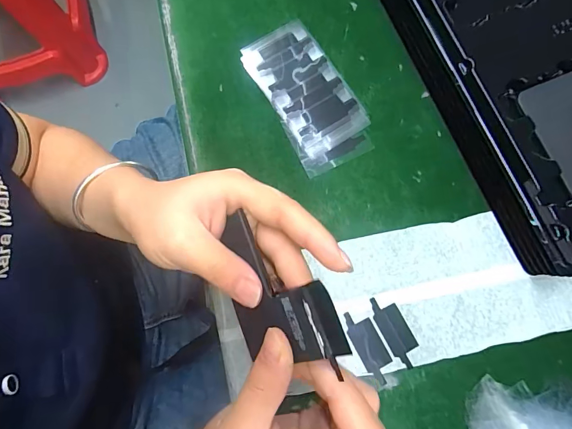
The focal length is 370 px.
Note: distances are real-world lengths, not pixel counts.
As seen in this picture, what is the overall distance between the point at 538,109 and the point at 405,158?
8.9 cm

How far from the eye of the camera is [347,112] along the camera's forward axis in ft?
0.94

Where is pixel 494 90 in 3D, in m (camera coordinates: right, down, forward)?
(0.139, -0.084, 0.254)

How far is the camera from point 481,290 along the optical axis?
27.5 centimetres

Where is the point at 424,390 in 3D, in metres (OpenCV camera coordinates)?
(0.092, 0.117, 0.265)

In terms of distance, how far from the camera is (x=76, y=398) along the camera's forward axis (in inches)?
10.75

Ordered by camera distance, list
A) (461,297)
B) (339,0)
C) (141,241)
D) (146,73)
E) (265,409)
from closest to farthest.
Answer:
(265,409), (141,241), (461,297), (339,0), (146,73)

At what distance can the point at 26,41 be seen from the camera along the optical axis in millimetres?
1067

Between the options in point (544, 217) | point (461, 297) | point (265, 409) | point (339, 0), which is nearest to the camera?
point (265, 409)

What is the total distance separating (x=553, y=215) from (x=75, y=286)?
0.34 m

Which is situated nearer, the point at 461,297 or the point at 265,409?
the point at 265,409

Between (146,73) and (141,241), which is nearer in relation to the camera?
(141,241)

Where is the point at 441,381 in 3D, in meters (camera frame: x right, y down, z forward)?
(0.104, 0.111, 0.267)

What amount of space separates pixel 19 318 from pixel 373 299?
0.24 meters

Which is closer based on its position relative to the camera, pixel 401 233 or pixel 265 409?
pixel 265 409

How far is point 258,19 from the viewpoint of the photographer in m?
0.30

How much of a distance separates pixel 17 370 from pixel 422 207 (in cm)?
29.2

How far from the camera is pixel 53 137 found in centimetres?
30.9

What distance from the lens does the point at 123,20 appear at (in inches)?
50.44

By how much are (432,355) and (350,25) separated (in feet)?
0.85

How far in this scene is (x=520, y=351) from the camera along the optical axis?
0.27 meters

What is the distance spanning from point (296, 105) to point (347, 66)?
5.4 centimetres

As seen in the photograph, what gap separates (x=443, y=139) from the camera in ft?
0.96
